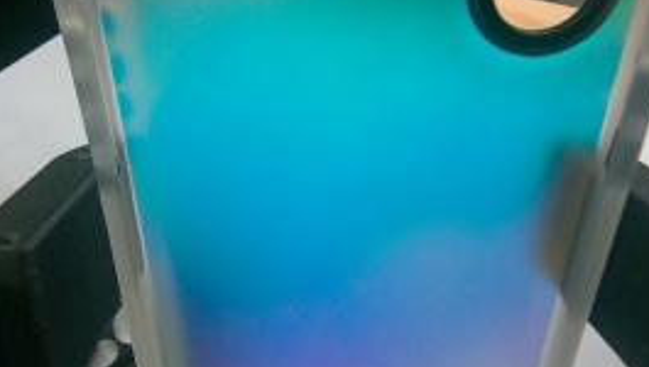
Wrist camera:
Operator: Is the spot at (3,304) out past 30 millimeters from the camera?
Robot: yes
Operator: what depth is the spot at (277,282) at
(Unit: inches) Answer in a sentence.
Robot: The z-distance from the camera to the spot at (277,282) is 3.0 inches.
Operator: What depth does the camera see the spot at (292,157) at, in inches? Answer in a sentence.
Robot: The camera sees the spot at (292,157) at a depth of 2.6 inches.
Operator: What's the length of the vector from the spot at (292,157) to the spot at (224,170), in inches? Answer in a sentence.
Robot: The spot at (292,157) and the spot at (224,170) are 0.4 inches apart.
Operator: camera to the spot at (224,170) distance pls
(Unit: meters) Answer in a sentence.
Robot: Seen from the camera, the spot at (224,170) lies at a depth of 0.067 meters.
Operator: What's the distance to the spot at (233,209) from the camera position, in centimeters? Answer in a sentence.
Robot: Along the camera's viewing axis, the spot at (233,209) is 7.1 centimeters out.
